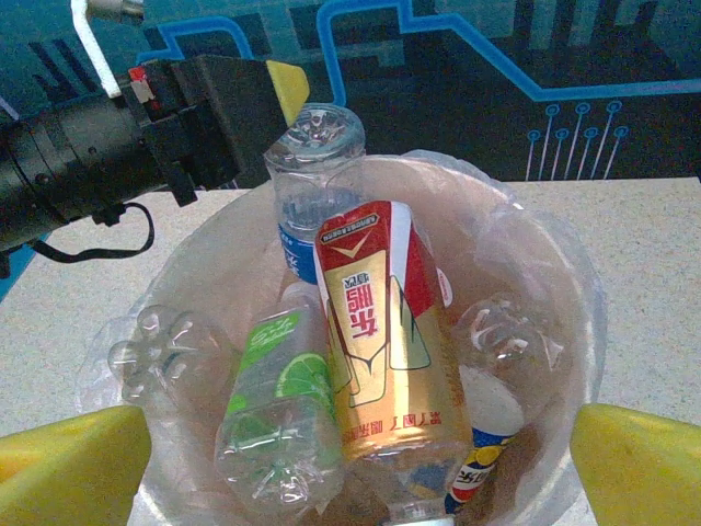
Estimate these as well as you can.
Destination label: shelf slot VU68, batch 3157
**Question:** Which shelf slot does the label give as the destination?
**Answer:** The label gives shelf slot VU68.

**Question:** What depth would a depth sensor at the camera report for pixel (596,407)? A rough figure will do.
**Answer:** 3 in

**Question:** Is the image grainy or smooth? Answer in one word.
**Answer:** Grainy

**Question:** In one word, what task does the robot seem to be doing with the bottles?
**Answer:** Sorting

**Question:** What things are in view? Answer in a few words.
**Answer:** Plastic bottles, a lined bin, robot grippers, a tabletop

